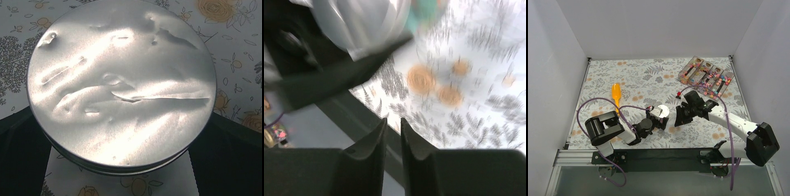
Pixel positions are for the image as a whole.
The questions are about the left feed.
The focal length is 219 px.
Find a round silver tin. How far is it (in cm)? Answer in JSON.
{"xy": [122, 89], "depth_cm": 8.9}
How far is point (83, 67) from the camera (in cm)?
9.3
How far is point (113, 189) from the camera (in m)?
0.160
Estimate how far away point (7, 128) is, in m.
0.088
